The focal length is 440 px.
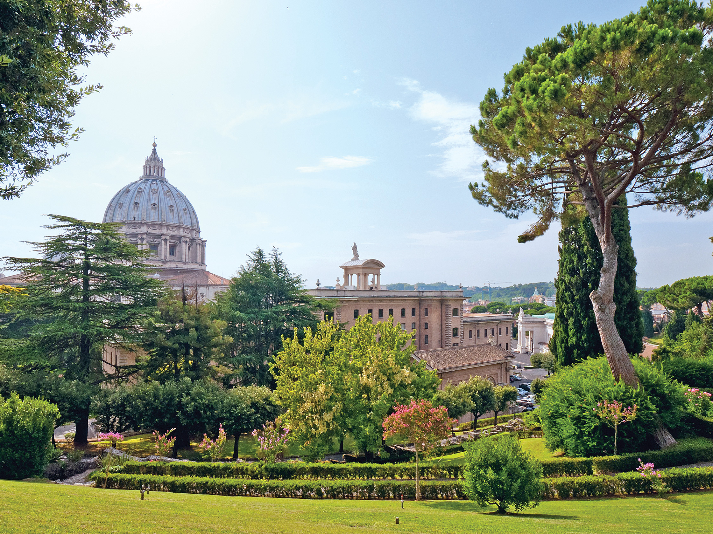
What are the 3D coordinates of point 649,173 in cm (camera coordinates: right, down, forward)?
(1198, -381, 1765)

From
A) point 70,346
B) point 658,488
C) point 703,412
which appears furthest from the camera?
point 70,346

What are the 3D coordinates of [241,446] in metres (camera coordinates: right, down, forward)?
(-6.95, 10.84, 26.37)

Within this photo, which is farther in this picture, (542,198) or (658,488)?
(542,198)

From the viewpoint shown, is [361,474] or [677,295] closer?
[361,474]

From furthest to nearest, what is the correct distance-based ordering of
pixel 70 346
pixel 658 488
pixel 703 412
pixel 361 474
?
1. pixel 70 346
2. pixel 703 412
3. pixel 361 474
4. pixel 658 488

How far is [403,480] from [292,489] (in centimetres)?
343

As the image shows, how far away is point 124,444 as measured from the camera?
25725 millimetres

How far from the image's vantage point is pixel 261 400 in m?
23.6

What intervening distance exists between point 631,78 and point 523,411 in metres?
27.7

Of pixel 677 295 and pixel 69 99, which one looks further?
pixel 677 295

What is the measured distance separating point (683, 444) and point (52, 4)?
840 inches

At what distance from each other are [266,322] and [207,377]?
27.3 ft

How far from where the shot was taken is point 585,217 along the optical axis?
2349 centimetres

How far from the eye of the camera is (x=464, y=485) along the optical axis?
38.2ft

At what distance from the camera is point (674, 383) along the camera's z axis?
16.8 meters

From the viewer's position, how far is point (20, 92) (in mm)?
7825

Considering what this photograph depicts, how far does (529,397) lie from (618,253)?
19.8 meters

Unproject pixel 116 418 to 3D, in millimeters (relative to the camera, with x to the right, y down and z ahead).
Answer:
(-13115, 8329, 23986)

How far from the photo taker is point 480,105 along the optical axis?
64.8 ft

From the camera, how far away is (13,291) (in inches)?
568

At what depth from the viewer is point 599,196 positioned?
1671cm

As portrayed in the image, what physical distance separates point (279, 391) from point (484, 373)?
28.6 metres
